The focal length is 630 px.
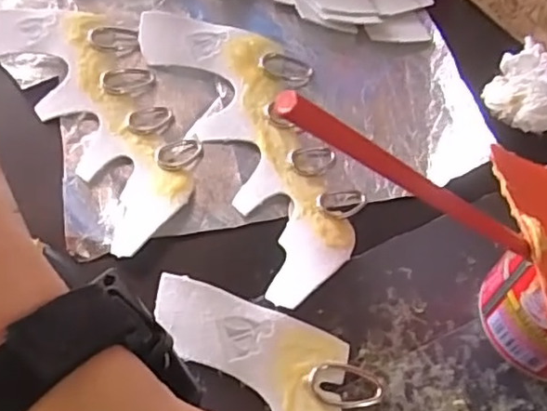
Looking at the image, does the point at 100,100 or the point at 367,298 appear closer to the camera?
the point at 367,298

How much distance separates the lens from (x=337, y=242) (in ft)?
1.07

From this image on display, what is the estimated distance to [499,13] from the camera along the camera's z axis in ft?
1.37

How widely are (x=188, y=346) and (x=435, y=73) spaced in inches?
9.07

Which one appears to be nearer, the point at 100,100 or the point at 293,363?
the point at 293,363

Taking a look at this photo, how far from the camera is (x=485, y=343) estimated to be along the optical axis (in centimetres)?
30.9

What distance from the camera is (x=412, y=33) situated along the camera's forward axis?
41.2 cm

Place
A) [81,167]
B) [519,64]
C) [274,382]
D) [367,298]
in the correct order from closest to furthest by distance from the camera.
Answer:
[274,382]
[367,298]
[81,167]
[519,64]

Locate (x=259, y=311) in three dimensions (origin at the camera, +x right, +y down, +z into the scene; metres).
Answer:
(-0.007, 0.051, 0.301)

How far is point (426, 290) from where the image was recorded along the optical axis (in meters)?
0.32

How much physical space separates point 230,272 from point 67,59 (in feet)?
0.58

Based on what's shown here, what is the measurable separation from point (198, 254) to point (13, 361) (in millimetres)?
151

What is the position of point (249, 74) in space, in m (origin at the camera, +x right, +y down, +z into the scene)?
(-0.015, -0.080, 0.385)

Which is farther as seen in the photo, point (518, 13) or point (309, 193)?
point (518, 13)

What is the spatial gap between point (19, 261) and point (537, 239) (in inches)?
7.06

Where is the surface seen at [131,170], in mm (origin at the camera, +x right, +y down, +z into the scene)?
(-81, -20, 353)

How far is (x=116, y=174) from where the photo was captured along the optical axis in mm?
352

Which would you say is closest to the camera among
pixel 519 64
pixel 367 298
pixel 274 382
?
pixel 274 382

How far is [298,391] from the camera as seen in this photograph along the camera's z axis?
288mm

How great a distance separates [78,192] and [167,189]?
2.04 inches

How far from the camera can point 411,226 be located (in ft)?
1.11

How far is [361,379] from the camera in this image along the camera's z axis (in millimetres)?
296

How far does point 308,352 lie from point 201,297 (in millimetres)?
57
